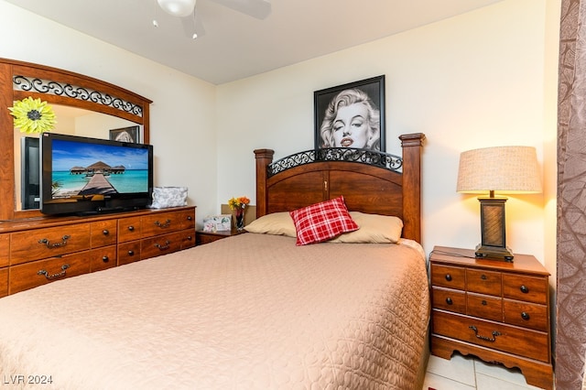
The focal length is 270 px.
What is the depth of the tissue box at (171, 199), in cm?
265.4
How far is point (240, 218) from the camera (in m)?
3.168
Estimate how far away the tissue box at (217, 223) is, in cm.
308.2
